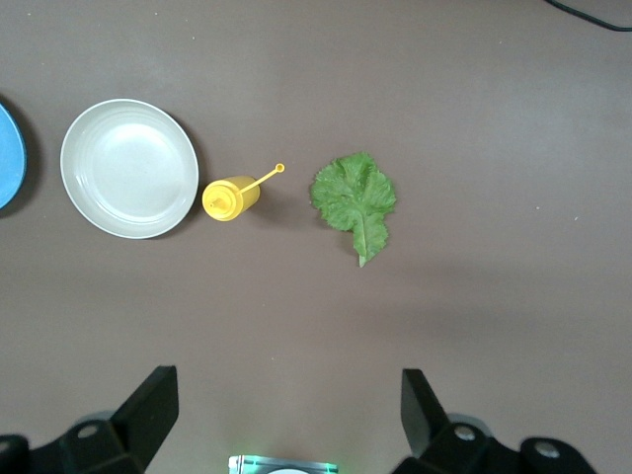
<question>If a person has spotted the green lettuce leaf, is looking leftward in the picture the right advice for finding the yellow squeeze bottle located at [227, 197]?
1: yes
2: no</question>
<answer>1</answer>
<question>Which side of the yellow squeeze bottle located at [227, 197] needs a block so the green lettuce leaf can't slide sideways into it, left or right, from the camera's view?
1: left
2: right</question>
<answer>2</answer>
